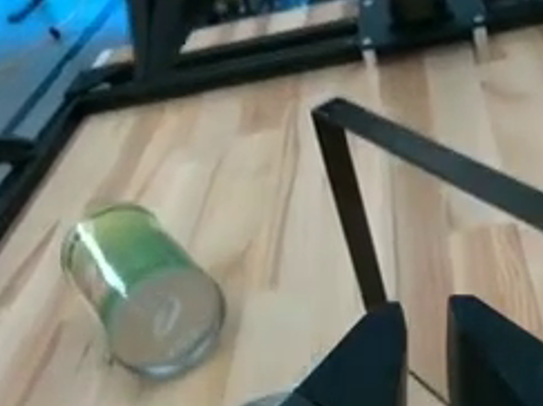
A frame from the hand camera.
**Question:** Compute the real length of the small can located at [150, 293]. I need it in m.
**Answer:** 0.112

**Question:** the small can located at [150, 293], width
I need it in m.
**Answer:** 0.060

